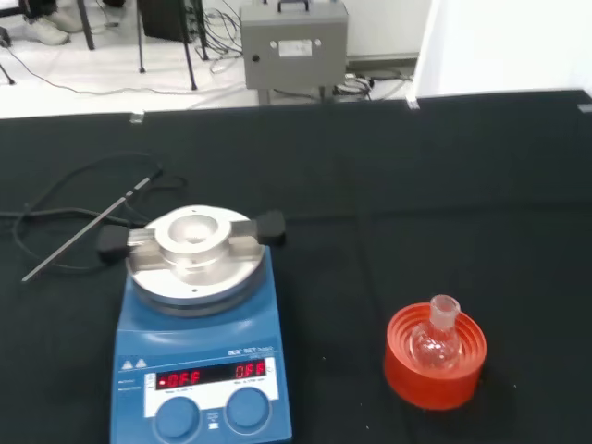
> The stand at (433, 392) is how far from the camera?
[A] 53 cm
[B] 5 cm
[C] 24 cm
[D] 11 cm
A
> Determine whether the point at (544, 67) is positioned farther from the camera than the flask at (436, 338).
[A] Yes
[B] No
A
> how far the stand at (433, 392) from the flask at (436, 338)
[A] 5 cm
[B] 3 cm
A
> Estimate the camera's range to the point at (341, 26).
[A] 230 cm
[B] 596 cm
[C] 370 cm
A
